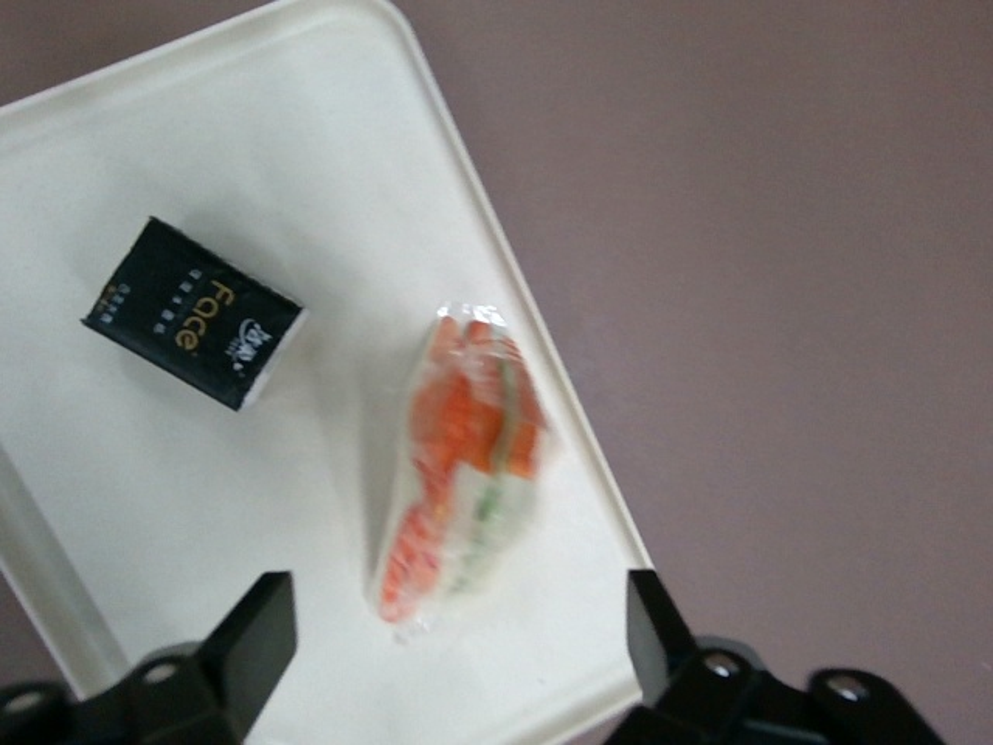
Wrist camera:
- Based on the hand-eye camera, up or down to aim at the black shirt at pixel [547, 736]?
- Not in frame
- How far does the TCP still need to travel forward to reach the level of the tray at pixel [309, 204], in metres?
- 0.144m
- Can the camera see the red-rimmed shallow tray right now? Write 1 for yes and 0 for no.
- 0
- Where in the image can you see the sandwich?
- [464, 464]
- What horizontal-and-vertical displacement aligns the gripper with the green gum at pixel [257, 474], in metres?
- No green gum visible
